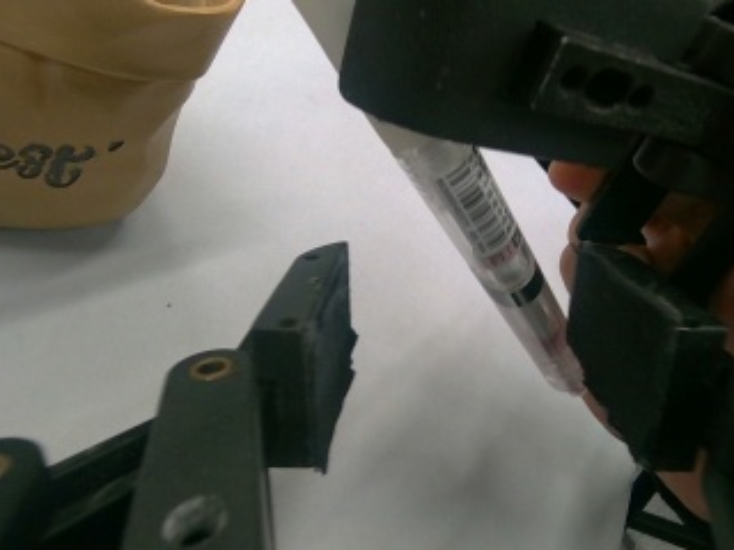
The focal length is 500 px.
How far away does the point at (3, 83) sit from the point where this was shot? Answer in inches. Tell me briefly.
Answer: Along the camera's viewing axis, the point at (3, 83) is 3.9 inches out.
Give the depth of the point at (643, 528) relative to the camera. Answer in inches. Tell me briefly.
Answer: The range from the camera to the point at (643, 528) is 8.7 inches.
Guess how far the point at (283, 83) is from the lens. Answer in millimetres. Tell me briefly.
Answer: Relative to the camera, the point at (283, 83) sits at a depth of 256 millimetres.
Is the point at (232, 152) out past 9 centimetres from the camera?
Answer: yes
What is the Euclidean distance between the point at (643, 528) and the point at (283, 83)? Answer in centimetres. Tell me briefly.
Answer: Measured in 3D, the distance from the point at (643, 528) to the point at (283, 83) is 27.7 centimetres.
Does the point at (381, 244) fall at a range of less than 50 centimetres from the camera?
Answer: yes
